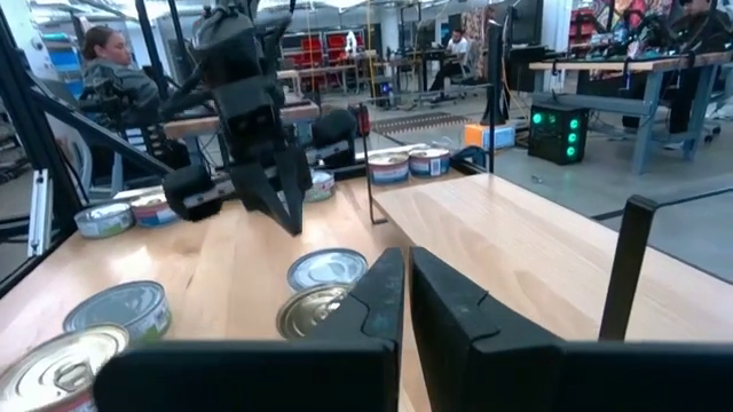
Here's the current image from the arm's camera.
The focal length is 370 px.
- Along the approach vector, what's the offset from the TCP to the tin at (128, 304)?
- 21 centimetres.
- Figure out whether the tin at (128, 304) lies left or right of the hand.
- Left.
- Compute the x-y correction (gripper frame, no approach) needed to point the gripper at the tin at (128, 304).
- 25 centimetres to the left / 16 centimetres down.
